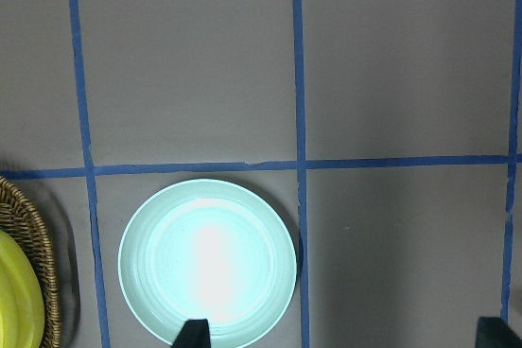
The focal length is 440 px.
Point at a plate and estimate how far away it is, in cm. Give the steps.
Pixel: (209, 264)
Endpoints: (119, 244), (295, 285)
Size in the image = √((295 - 119)² + (285 - 244)²) = 181 px
True size ≈ 20.0 cm
Distance = focal length · true size / size in the image = 440 · 20.0 / 181 = 48.6 cm
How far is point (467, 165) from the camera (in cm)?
49.8
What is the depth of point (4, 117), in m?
0.482
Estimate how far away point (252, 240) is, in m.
0.499
